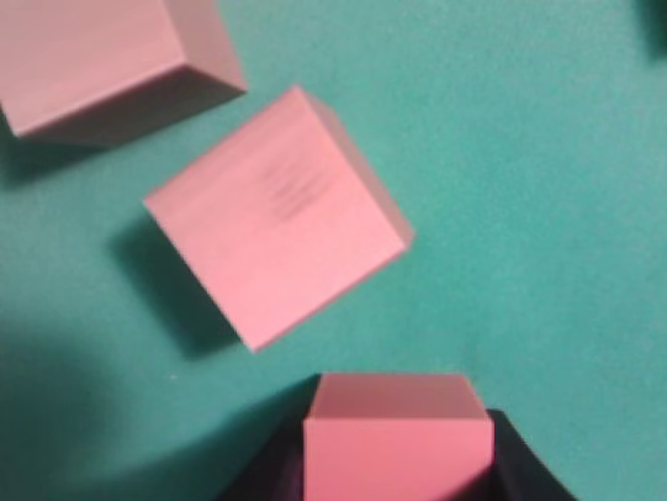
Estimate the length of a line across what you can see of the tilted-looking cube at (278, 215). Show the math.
Real size ≈ 2.9 cm
Edge pixels: (224, 140), (337, 296)
Size in pixels = √((337 - 224)² + (296 - 140)²) = 193 px
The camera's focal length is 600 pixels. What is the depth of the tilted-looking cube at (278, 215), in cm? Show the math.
Depth = focal length × real size / size in pixels = 600 × 2.9 / 193 = 9.0 cm
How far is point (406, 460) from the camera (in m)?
0.10
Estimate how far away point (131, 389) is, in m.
0.13
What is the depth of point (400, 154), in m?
0.12
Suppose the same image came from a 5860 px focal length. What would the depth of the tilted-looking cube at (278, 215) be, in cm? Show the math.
Depth = focal length × real size / size in pixels = 5860 × 2.9 / 193 = 88.1 cm
